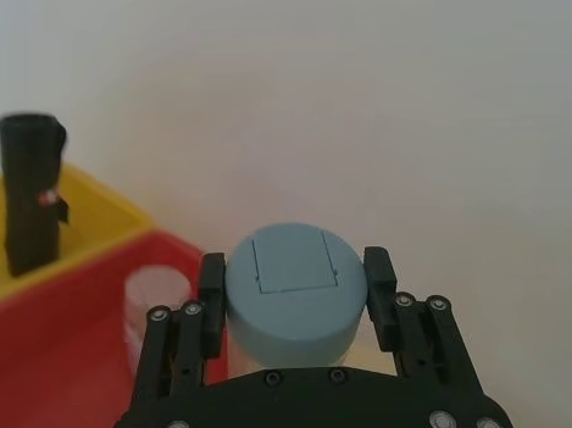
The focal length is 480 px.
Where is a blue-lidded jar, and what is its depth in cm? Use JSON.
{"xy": [289, 296], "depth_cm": 15.7}
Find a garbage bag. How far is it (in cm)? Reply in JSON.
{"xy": [29, 192], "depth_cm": 41.3}
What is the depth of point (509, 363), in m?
0.37
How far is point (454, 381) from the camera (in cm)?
12.5
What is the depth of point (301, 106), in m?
0.41
